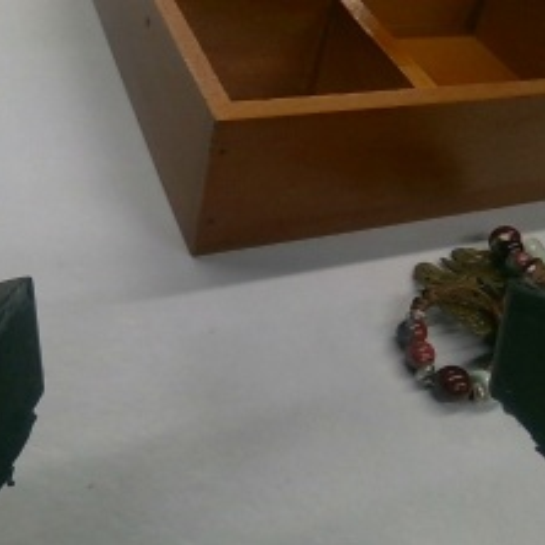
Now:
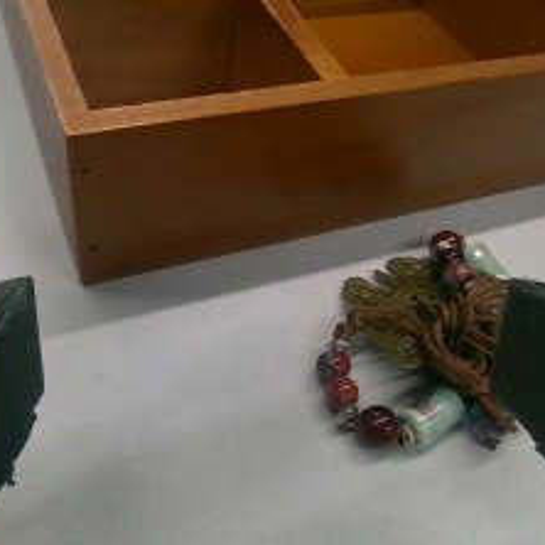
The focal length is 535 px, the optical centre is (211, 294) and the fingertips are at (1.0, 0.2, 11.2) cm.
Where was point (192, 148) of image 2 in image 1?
[308, 138]
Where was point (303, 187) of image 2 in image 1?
[386, 180]
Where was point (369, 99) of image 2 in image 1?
[452, 106]
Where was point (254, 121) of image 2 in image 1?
[360, 118]
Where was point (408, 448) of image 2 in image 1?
[479, 402]
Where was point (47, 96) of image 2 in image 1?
[193, 90]
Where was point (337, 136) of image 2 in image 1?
[422, 136]
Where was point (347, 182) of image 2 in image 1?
[423, 179]
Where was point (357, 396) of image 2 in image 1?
[433, 357]
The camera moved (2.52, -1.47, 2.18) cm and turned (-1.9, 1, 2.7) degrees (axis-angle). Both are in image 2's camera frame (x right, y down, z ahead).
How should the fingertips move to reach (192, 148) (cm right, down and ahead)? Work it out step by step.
Same point in image 1: (308, 138)
Lens distortion: small
With the camera's turn undone = (308, 138) rotated by (1.9, -1, -2.7) degrees = (291, 115)
Shift in x = 291 - 192 = 99 px
Pixels from centre = 291 - 211 = 80 px
Depth = (focal length · move right - pixels from centre · move ahead) / shift = (535 · 2.52 - 80 · 2.18) / 99 = (1348.2 - 174.4) / 99 = 1173.8 / 99 = 11.9 cm
Right of the camera = (x - centre x) · depth / focal length = (192 - 211) · 11.9 / 535 = -0.4 cm
Down from the camera = (y - centre y) · depth / focal length = (148 - 294) · 11.9 / 535 = -3.2 cm
From the fingertips = (right, down, depth) - fingertips = (-0.4, -3.2, 11.9) - (1.0, 0.2, 11.2) = (-1.4, -3.4, 0.7) cm
Would the fingertips close on that exact spot? no
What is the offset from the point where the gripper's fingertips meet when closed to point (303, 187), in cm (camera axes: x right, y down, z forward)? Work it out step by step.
Same point in image 1: (386, 180)
Lens distortion: small
With the camera's turn undone = (386, 180) rotated by (1.9, -1, -2.7) degrees = (371, 154)
Shift in x = 371 - 303 = 68 px
Pixels from centre = 371 - 211 = 160 px
Depth = (focal length · move right - pixels from centre · move ahead) / shift = (535 · 2.52 - 160 · 2.18) / 68 = (1348.2 - 348.8) / 68 = 999.4 / 68 = 14.7 cm
Right of the camera = (x - centre x) · depth / focal length = (303 - 211) · 14.7 / 535 = 2.5 cm
Down from the camera = (y - centre y) · depth / focal length = (187 - 294) · 14.7 / 535 = -2.9 cm
From the fingertips = (right, down, depth) - fingertips = (2.5, -2.9, 14.7) - (1.0, 0.2, 11.2) = (1.5, -3.1, 3.5) cm
Would the fingertips close on that exact spot? no
